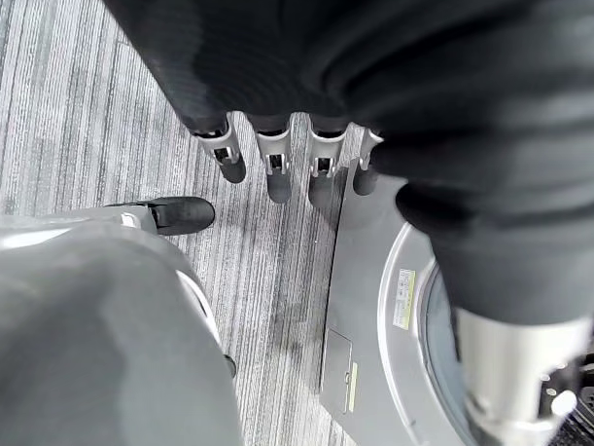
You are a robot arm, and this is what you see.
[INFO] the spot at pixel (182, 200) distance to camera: 54.5 centimetres
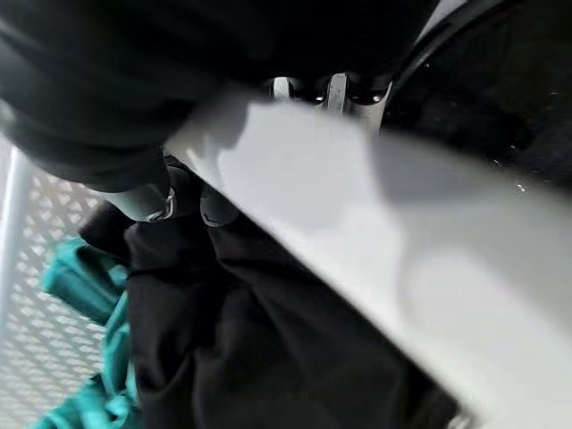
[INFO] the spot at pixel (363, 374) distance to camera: 10.4 centimetres
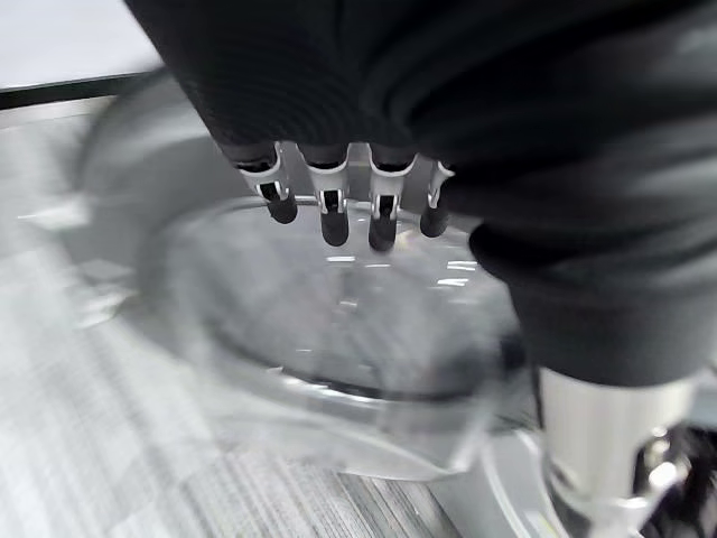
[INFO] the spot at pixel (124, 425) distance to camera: 58.3 centimetres
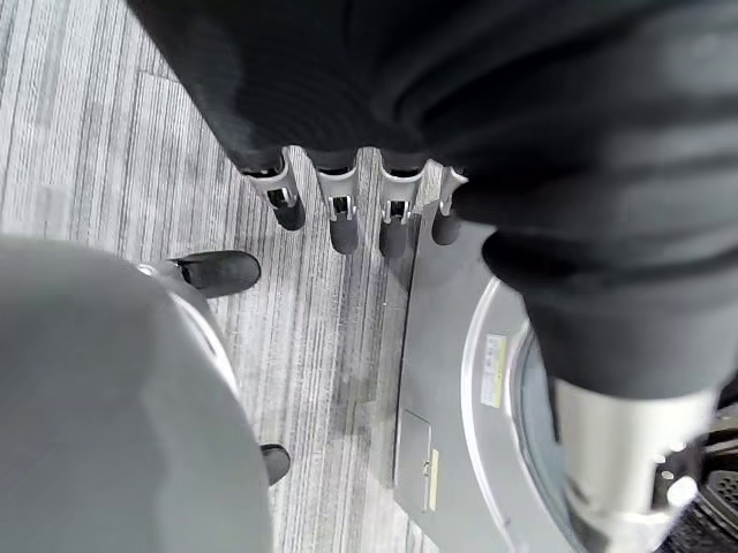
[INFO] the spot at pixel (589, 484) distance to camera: 15.4 centimetres
